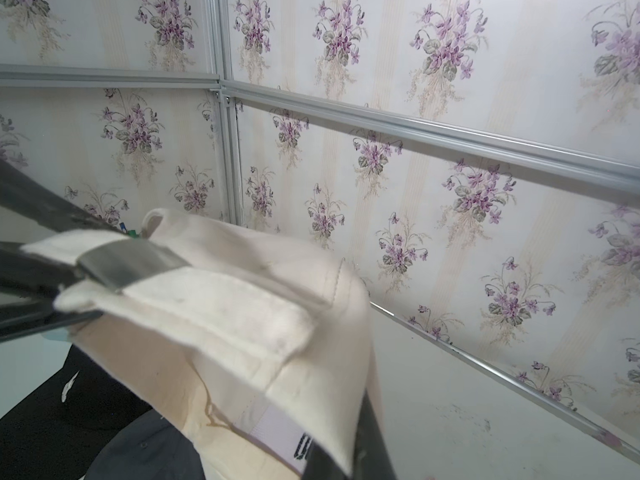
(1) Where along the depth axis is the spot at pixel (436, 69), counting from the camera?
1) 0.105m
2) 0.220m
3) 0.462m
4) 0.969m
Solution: 3
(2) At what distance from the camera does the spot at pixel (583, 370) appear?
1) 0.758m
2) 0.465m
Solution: 2
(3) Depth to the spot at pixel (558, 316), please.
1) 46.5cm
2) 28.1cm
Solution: 1
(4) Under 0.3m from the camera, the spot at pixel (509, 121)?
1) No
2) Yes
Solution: 1
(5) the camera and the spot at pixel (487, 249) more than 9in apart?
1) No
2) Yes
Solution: 2
